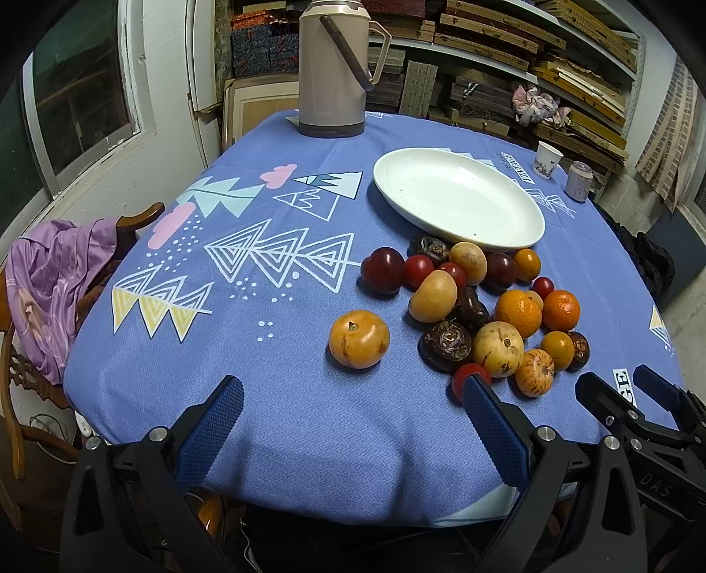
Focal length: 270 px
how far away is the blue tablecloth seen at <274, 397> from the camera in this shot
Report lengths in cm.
Roughly 18.3 centimeters from the viewpoint.

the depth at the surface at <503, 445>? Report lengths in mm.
I'd say 70 millimeters.

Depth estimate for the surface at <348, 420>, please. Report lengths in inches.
Its depth is about 6.9 inches.

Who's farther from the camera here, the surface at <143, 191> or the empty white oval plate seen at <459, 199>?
the surface at <143, 191>

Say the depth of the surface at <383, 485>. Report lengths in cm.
That's 14.8 centimeters.

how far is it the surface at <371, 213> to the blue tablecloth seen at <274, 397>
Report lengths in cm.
24.6 centimeters or so.

